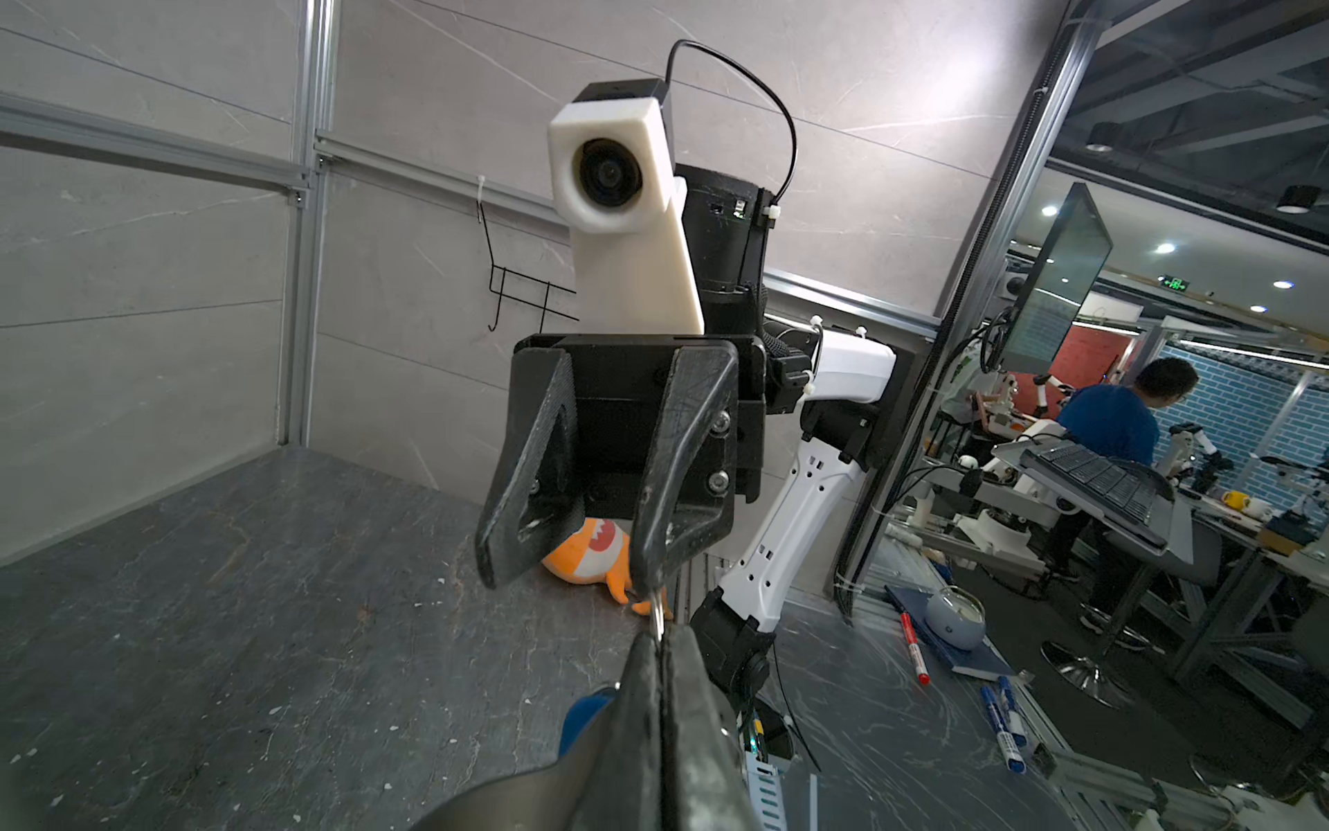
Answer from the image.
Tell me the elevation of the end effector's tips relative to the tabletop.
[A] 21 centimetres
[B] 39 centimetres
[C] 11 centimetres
B
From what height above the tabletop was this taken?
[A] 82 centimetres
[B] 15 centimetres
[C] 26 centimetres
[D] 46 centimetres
D
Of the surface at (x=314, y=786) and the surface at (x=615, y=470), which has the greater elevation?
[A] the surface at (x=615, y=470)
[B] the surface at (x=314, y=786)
A
